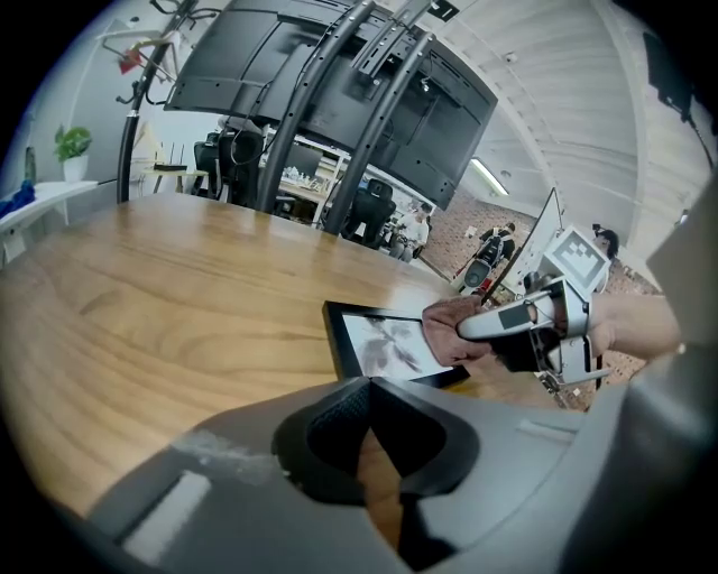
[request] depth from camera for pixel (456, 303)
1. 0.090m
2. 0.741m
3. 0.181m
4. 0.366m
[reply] 3
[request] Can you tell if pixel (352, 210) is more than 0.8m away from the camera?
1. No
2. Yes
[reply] 2
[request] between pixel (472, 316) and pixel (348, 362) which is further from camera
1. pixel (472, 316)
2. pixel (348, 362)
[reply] 1
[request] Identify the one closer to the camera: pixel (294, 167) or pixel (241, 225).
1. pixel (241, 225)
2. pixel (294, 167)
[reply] 1
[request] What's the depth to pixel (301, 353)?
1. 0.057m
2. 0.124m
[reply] 2
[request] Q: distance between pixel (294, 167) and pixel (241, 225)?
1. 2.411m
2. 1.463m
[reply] 1
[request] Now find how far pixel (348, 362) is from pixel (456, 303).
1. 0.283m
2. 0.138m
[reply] 2
